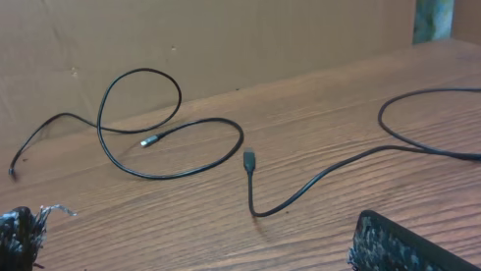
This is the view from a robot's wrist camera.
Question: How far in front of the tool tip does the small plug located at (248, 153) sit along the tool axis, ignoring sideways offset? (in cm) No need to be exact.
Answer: 29

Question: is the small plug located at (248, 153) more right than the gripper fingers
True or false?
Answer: true

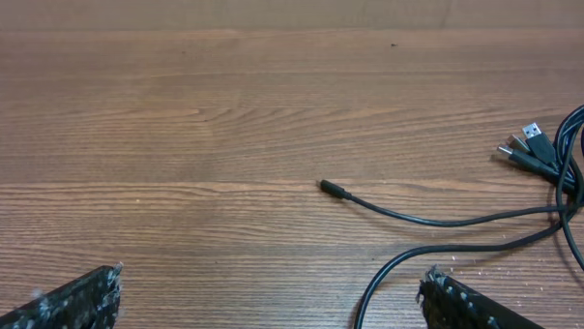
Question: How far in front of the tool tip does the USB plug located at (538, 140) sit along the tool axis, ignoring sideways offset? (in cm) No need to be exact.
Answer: 22

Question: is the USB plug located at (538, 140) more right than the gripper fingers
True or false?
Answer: true

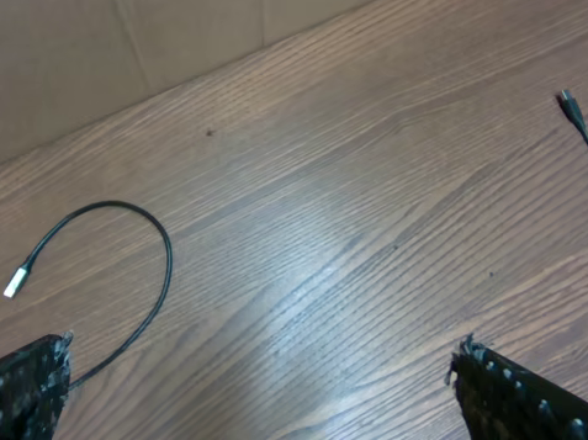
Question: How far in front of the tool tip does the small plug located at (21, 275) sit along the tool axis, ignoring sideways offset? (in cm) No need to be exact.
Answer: 26

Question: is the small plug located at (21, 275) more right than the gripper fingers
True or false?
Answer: false

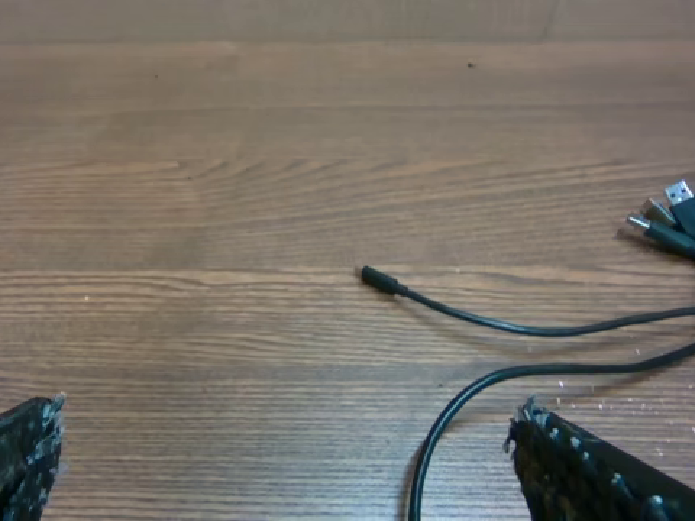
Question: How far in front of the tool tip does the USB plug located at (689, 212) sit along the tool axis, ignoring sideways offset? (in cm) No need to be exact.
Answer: 21

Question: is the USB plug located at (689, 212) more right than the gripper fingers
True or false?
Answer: true

